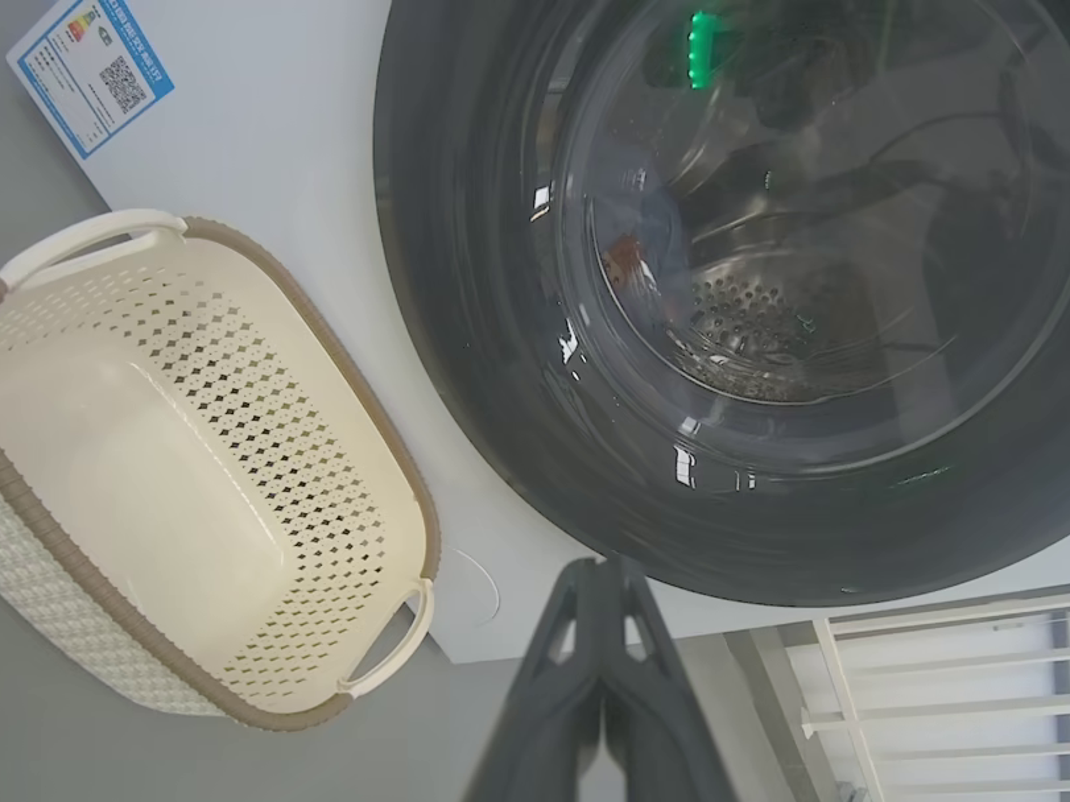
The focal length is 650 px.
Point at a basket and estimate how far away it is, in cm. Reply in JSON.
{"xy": [157, 462], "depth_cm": 45.1}
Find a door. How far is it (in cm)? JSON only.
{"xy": [461, 331], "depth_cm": 39.3}
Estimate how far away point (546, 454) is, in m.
0.42
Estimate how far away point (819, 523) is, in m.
0.43
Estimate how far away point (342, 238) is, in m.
0.41
